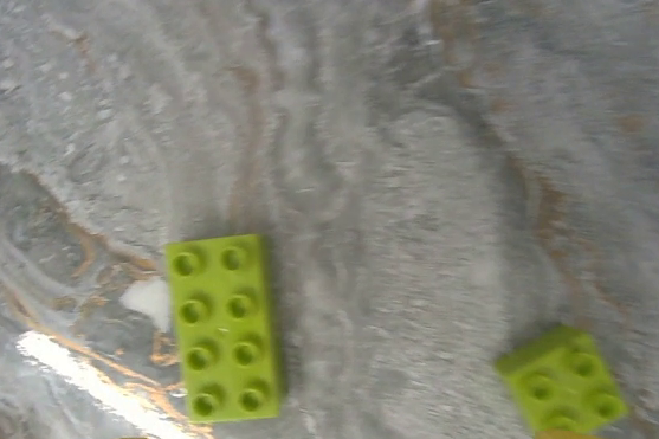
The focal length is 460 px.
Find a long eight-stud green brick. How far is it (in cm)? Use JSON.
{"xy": [223, 327], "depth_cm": 15.7}
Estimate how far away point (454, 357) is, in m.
0.18
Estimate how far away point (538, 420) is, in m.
0.16
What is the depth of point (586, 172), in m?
0.17
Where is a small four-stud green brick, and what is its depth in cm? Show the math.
Pixel: (561, 376)
Edges: (519, 410), (605, 362)
Apparent size = √((605 - 519)² + (410 - 362)²) = 98 px
Physical size ≈ 3.3 cm
Distance from the camera = focal length · physical size / apparent size = 460 · 3.3 / 98 = 15.5 cm
